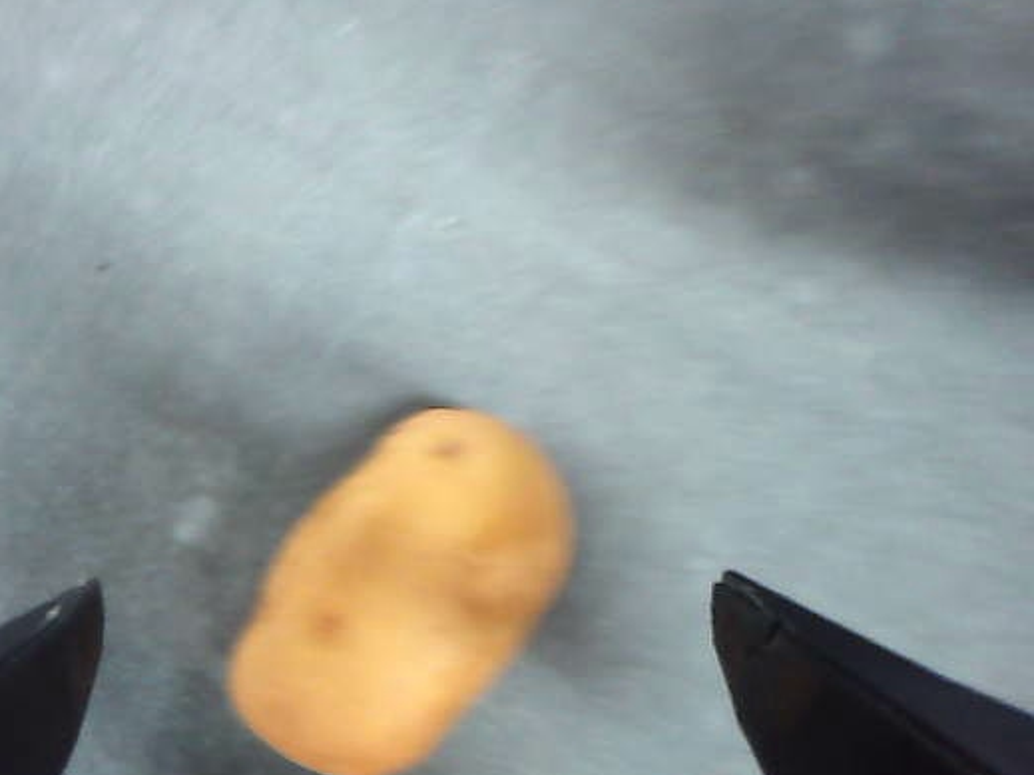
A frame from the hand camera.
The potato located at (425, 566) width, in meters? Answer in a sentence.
To grasp the potato located at (425, 566), the gripper must open about 0.059 m.

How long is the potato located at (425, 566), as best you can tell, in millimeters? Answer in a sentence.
In the real world, the longest dimension of the potato located at (425, 566) is about 98 mm.

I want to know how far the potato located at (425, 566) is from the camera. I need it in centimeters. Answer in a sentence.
Along the camera's viewing axis, the potato located at (425, 566) is 20.5 cm out.

